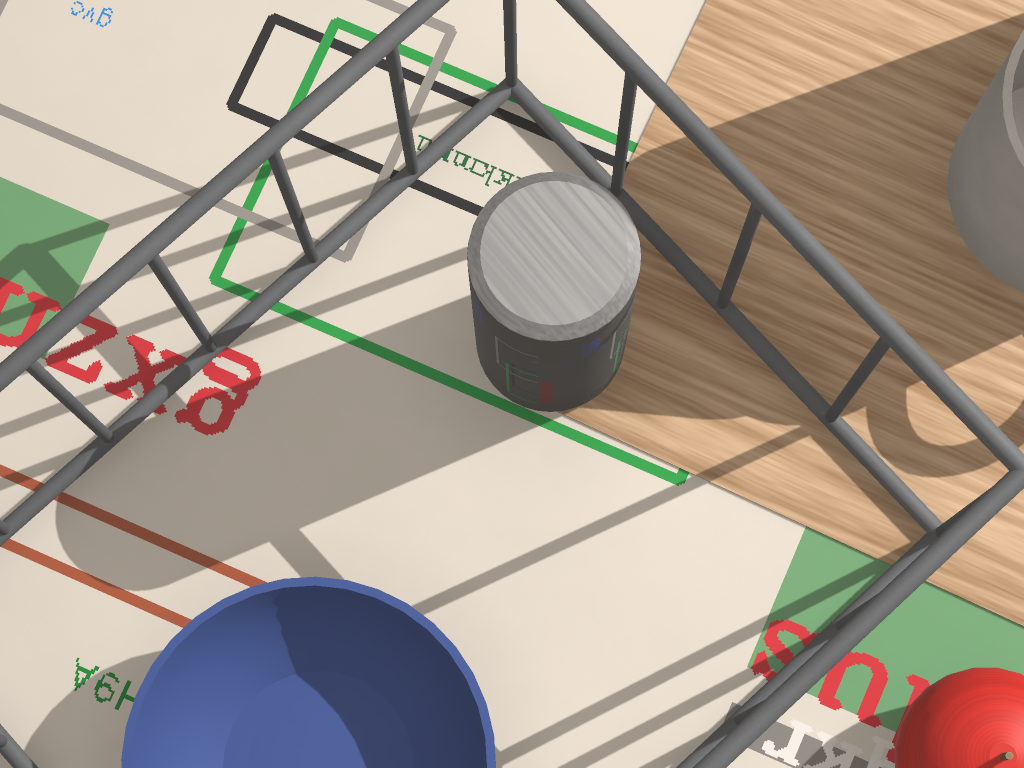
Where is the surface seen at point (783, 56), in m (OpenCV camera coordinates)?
(0.099, -0.120, 0.881)

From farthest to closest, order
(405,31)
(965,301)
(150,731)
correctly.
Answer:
(965,301)
(150,731)
(405,31)

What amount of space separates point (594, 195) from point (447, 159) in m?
0.152

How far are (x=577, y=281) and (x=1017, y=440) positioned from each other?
0.687 ft

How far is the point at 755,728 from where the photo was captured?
683mm

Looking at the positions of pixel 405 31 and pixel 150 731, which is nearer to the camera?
pixel 405 31

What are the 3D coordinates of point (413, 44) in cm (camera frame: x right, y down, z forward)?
(-3.6, -12.5, 88.4)

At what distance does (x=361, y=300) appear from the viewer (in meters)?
0.867

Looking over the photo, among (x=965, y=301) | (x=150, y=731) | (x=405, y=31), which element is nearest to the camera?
(x=405, y=31)

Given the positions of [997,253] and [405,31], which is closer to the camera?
[405,31]

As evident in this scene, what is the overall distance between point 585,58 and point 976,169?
15.3 centimetres

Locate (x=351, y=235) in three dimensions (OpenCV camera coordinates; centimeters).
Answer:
(-5.8, -5.3, 86.5)

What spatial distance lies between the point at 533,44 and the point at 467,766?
264 mm

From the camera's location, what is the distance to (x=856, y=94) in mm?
878

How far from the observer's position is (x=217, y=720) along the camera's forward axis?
830 mm

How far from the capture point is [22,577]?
84.9cm

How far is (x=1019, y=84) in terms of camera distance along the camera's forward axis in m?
0.867

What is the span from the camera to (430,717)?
2.711ft

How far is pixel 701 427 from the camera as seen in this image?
2.810 ft

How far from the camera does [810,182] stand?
87.3cm

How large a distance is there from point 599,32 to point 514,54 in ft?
0.388

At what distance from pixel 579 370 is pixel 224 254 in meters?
0.158
